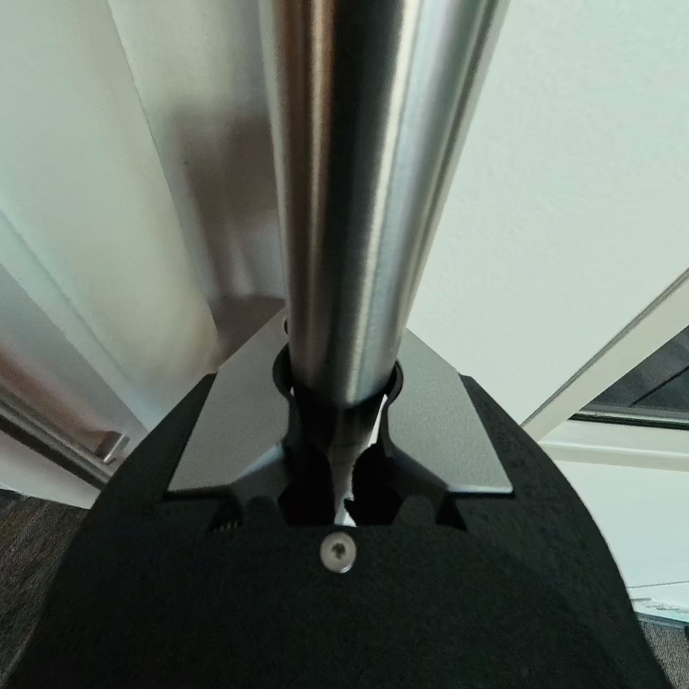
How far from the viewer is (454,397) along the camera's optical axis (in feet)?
0.28

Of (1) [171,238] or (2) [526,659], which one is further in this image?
(1) [171,238]

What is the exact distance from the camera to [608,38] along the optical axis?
0.10m

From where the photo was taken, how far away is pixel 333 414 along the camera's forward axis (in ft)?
0.29

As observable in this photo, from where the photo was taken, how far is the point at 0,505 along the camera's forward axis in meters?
1.18

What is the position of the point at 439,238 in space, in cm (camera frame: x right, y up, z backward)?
(5.4, 6.0, -17.1)

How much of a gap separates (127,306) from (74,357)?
3.2 centimetres

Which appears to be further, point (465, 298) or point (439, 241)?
point (465, 298)

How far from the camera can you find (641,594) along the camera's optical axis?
849 millimetres

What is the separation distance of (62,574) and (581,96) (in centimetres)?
20.5

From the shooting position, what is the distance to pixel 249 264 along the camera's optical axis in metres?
0.13

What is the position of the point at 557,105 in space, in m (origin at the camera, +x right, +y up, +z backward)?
(0.085, 0.095, -0.120)

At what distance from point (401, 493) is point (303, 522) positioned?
0.05m

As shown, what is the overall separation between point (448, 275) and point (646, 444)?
14.77 inches

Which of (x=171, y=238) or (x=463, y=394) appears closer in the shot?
(x=463, y=394)

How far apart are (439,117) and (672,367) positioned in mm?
1306

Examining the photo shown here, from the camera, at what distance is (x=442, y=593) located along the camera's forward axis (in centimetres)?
4.5

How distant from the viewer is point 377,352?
0.239ft

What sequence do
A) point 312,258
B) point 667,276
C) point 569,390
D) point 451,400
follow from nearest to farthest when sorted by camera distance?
1. point 312,258
2. point 451,400
3. point 667,276
4. point 569,390

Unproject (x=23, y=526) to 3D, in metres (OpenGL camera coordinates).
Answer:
(-1.214, -0.689, -1.143)

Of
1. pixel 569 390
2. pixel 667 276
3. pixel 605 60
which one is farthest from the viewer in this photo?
pixel 569 390

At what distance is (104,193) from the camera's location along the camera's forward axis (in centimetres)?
11.8

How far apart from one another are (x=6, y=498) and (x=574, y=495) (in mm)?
1883
